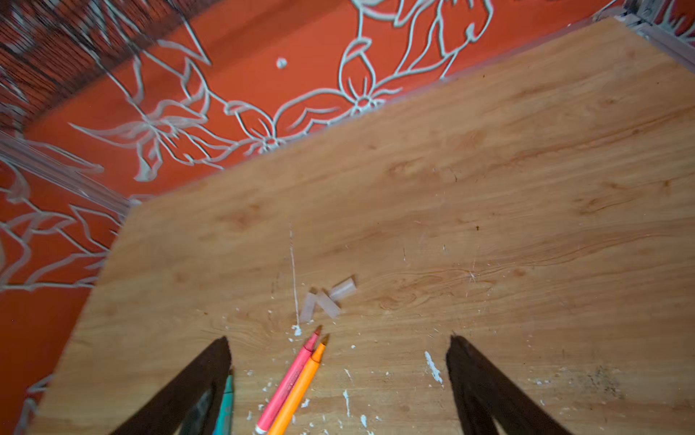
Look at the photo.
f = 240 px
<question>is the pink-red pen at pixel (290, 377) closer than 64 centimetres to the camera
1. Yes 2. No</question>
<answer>1.</answer>
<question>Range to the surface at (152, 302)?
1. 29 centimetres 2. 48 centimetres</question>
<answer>2.</answer>
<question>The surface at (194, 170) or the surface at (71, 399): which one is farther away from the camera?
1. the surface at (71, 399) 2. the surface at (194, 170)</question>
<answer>2.</answer>
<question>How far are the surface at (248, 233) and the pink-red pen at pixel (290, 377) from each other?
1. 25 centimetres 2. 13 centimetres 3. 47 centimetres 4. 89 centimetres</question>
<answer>1.</answer>
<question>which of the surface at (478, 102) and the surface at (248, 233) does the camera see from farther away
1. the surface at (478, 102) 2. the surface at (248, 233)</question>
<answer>2.</answer>
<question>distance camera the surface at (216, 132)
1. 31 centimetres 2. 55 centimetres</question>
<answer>2.</answer>
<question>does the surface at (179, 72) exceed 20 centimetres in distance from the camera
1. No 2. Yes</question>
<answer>2.</answer>
